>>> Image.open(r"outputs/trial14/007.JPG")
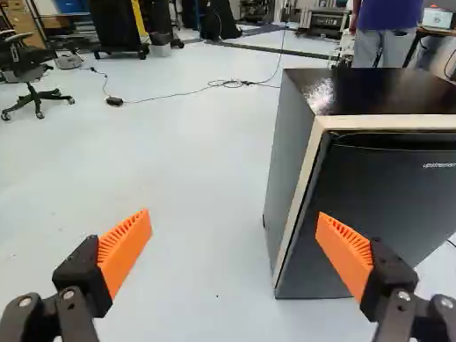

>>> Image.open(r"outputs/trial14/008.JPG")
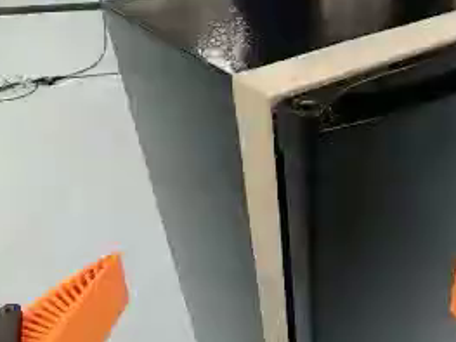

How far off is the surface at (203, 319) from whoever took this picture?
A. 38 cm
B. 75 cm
B.
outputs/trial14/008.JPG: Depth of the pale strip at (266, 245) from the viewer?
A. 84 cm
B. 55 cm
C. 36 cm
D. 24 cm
C.
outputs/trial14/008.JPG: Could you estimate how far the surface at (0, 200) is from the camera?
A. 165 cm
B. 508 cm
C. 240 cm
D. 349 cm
A.
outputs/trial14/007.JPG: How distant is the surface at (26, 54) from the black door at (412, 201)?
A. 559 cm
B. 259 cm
B.
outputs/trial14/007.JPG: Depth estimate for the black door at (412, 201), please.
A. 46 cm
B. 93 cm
A.
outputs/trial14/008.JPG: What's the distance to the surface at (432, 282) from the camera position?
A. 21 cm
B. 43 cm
B.
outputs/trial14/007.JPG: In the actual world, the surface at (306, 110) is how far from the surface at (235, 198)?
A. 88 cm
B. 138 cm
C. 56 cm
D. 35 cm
A.
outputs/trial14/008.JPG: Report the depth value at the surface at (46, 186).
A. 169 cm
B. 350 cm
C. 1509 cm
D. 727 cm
A.
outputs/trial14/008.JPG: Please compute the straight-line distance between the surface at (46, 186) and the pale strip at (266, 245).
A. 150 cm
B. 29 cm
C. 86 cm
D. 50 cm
A.
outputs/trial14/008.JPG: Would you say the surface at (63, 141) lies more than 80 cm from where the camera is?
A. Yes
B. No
A.
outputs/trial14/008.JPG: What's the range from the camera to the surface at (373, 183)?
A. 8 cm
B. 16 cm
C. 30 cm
C.
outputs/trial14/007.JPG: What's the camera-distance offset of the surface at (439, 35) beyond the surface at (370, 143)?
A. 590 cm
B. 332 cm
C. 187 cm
C.
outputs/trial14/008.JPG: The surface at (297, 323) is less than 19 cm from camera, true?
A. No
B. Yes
A.
